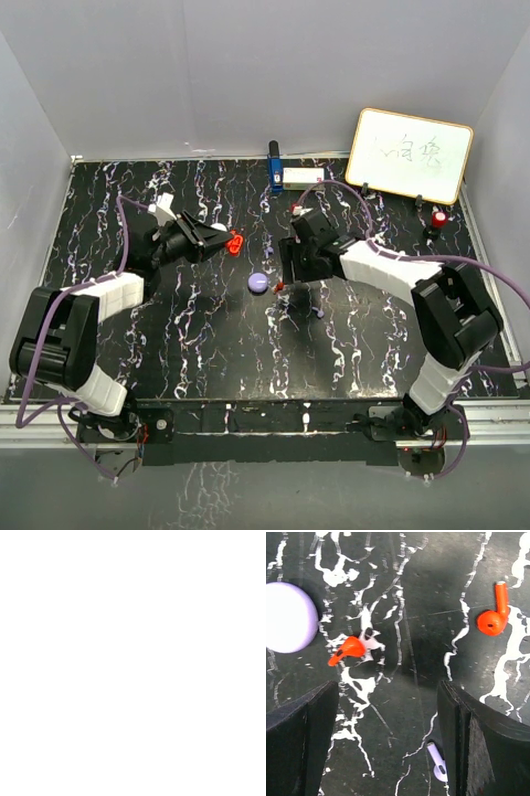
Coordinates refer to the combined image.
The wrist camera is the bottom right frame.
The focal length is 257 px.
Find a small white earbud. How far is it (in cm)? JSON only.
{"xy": [437, 763], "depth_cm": 19.8}
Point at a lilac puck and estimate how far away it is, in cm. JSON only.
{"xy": [282, 616], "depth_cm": 16.8}
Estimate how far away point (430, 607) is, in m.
0.170
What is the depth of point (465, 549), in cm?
15.5
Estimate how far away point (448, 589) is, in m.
0.164
